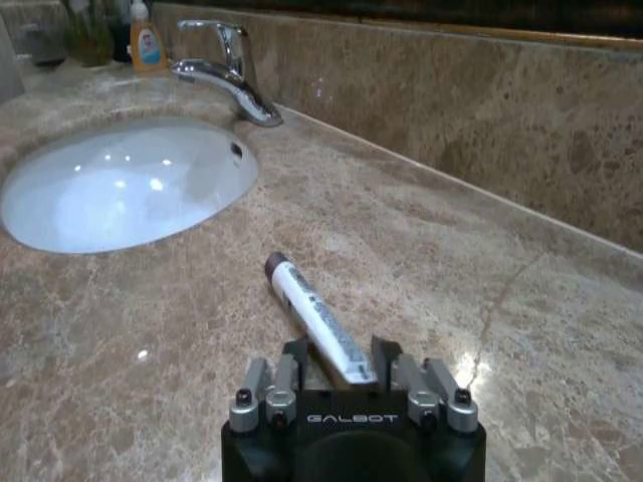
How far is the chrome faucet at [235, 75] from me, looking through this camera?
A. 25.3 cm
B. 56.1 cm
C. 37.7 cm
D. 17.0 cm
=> B
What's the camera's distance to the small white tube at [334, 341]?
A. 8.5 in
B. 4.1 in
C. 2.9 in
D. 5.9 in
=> A
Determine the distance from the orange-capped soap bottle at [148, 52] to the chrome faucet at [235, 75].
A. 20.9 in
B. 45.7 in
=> A
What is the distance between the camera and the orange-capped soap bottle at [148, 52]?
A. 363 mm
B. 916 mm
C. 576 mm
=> B
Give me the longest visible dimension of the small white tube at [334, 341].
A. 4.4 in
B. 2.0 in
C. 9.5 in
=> A
